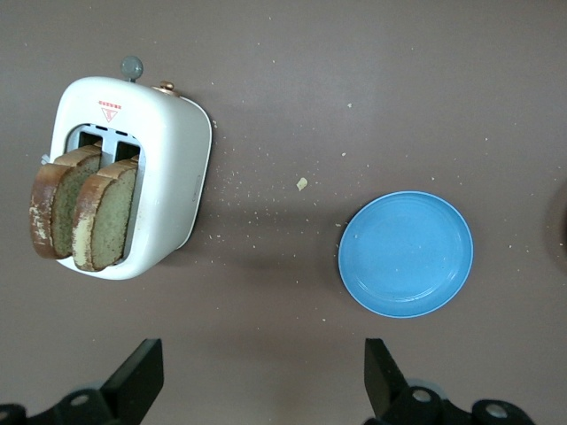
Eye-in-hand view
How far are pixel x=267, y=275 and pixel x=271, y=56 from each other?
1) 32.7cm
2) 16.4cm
1
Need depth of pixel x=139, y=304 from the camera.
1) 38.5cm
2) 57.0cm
2
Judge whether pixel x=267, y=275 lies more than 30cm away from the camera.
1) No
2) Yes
2
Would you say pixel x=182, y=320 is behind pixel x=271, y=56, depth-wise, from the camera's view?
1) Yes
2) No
1
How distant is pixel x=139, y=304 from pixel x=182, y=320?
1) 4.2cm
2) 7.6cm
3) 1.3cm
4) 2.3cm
2
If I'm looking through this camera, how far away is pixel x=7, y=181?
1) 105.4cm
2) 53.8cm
2
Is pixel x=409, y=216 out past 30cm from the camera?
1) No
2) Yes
2
